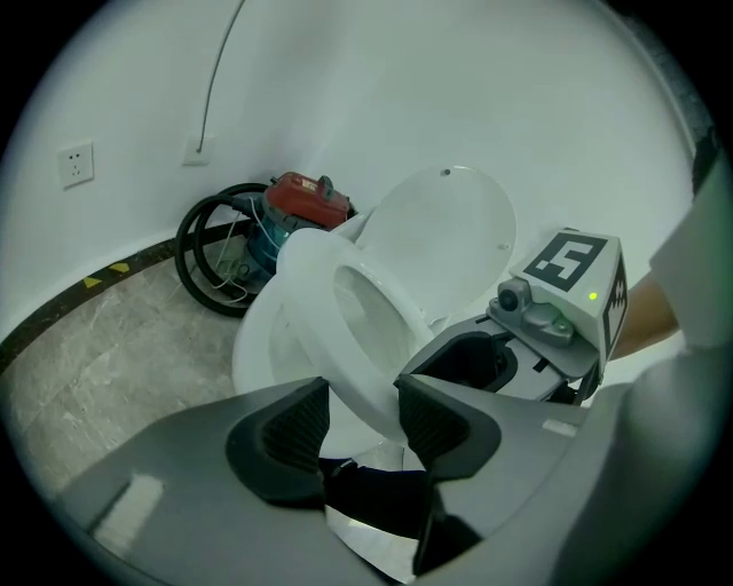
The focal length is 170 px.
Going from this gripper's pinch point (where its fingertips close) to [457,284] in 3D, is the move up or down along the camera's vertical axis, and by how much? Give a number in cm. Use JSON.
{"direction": "up", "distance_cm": 7.7}

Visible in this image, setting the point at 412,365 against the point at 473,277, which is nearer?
the point at 412,365

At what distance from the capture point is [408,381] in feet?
0.280

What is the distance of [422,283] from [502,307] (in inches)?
14.05

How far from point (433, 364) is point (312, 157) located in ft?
3.249

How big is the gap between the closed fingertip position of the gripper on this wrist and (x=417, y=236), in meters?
0.406

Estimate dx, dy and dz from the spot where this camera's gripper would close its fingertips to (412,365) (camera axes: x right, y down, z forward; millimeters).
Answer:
(31, 9, 30)

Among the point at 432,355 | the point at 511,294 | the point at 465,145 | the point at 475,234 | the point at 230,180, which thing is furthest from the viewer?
the point at 465,145

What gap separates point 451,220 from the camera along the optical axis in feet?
1.342

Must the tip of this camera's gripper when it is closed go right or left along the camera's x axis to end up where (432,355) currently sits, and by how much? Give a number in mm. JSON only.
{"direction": "right", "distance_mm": 47}

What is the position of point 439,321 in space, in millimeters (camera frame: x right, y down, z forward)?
(216, 85, 495)

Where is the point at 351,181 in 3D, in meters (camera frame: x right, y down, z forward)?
(-0.081, -0.552, 0.766)

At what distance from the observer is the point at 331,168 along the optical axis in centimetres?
76.5

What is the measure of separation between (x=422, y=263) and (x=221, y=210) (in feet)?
2.468

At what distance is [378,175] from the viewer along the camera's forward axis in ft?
2.349

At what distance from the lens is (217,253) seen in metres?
0.578

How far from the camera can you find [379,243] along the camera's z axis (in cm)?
45.7

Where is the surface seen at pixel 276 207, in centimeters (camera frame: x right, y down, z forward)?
(-28.8, -27.1, 48.0)

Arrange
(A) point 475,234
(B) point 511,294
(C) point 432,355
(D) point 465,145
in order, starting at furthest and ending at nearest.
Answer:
(D) point 465,145 > (A) point 475,234 > (C) point 432,355 > (B) point 511,294

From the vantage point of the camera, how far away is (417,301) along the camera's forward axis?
1.614 feet

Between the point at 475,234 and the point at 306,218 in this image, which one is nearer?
the point at 475,234

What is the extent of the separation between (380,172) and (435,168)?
0.429 m

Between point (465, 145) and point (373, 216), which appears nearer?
point (373, 216)

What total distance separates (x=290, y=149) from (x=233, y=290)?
622mm

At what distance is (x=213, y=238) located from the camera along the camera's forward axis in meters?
0.568

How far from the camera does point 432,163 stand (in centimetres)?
61.6

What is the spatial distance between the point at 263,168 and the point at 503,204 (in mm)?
850
